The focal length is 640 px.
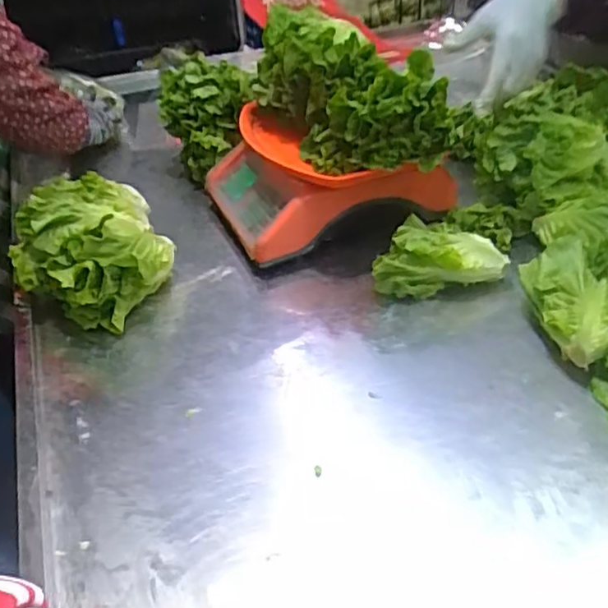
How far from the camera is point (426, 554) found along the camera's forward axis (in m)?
0.49

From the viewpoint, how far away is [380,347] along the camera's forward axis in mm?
701

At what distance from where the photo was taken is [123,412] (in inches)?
25.05

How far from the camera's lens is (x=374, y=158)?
0.75m

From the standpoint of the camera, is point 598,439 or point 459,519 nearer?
point 459,519

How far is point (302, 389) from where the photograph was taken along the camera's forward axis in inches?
25.54

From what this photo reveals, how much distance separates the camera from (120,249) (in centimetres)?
73.4

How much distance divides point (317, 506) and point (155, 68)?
1.25m

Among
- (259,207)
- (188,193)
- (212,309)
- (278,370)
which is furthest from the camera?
(188,193)

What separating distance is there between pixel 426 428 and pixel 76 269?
0.41 metres

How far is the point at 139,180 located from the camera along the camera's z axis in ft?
3.67

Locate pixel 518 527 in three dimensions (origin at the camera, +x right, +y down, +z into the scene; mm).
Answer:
(172, 179, 506)

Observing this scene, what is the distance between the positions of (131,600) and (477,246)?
1.726ft

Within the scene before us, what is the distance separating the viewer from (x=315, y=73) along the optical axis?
0.80 meters

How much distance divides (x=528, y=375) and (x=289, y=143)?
454 mm

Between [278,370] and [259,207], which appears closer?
[278,370]

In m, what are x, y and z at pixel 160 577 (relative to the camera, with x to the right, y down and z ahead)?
(-0.111, 0.211, 0.488)

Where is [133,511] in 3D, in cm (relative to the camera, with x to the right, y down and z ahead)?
(-14.4, 17.6, 53.7)

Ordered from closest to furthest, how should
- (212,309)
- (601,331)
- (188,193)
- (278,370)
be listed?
(601,331) → (278,370) → (212,309) → (188,193)

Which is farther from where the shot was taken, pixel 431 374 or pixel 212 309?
pixel 212 309

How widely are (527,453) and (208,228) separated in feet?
1.87

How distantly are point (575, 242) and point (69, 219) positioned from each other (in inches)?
22.81

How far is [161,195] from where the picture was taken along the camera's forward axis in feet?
3.51
